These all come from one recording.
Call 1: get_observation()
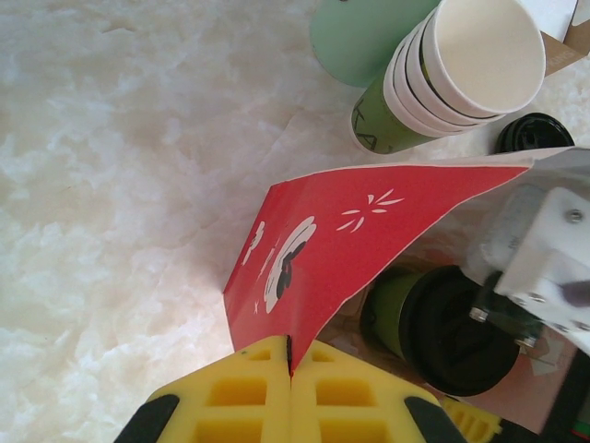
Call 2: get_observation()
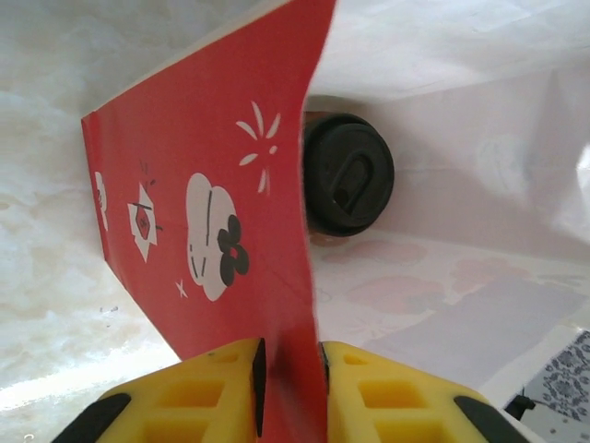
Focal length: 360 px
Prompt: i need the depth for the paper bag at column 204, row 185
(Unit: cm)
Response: 11.4 centimetres.

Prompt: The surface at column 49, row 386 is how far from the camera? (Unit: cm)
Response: 26.9 centimetres.

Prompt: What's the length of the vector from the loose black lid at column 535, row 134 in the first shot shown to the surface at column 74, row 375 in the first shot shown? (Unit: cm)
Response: 51.6 centimetres.

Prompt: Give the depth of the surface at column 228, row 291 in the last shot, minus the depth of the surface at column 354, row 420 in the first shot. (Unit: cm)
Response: 5.2 centimetres.

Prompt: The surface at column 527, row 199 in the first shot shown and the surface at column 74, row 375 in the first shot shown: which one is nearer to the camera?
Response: The surface at column 527, row 199 in the first shot shown.

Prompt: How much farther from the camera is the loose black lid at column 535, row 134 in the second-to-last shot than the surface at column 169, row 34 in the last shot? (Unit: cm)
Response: 10.2 centimetres.

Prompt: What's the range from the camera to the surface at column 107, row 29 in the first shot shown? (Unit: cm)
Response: 32.3 centimetres.

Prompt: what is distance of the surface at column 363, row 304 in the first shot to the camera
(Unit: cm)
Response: 31.2 centimetres.

